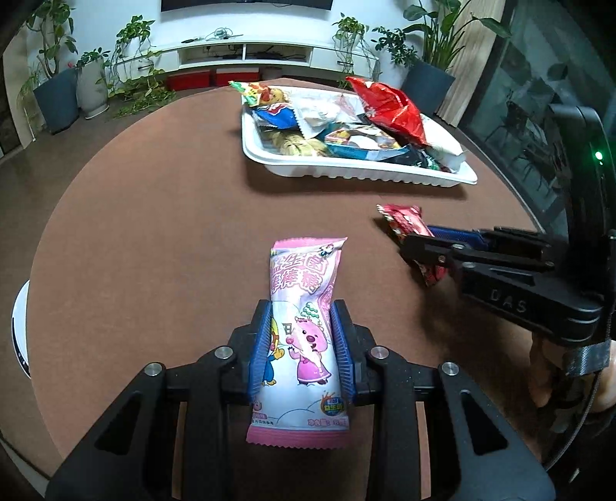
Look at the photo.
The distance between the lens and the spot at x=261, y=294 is 14 centimeters.
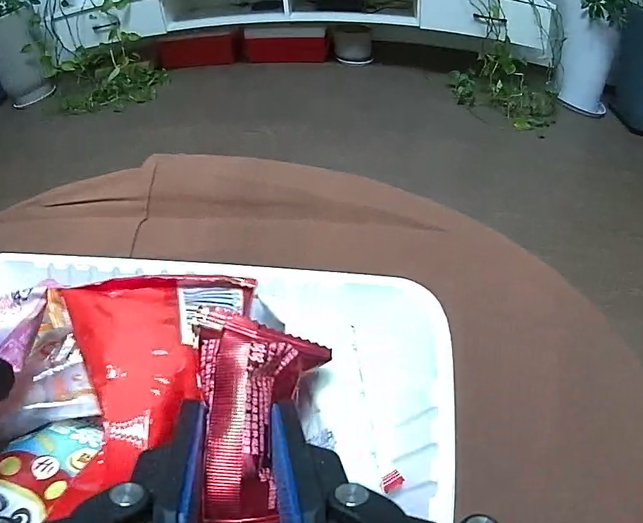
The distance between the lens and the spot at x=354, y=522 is 7 centimeters.
